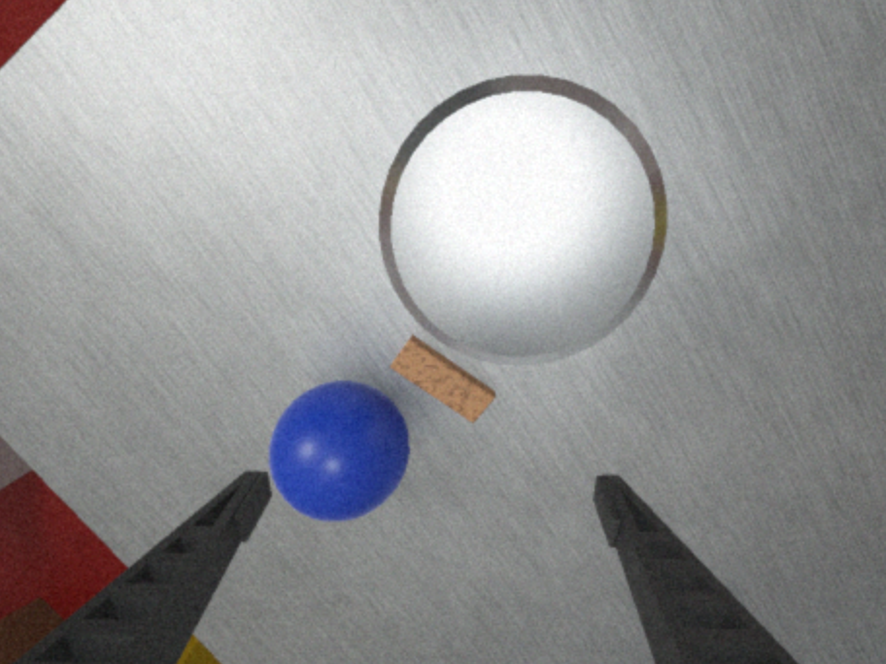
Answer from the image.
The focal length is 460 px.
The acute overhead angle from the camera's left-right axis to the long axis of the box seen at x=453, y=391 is 34°.
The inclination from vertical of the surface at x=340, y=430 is 40°.
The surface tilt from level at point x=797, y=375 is 0°.
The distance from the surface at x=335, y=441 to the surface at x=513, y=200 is 14 cm.
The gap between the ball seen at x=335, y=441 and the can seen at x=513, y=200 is 7 cm.
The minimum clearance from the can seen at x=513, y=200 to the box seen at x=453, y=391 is 5 cm.
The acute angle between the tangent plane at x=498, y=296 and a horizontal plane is 0°.
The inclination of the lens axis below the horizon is 70°.
